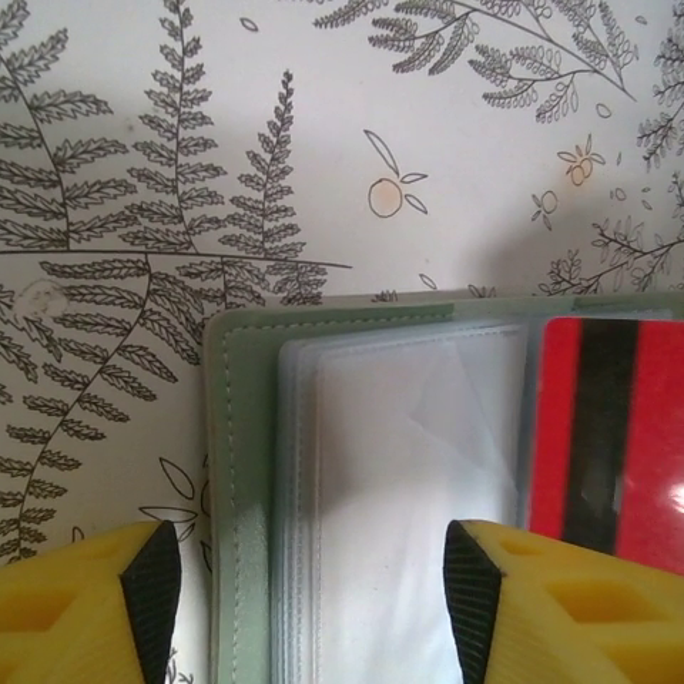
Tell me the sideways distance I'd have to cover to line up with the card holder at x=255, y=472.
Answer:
Looks like 1.1 centimeters left.
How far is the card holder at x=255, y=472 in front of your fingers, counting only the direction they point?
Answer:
Close to 1.5 centimeters.
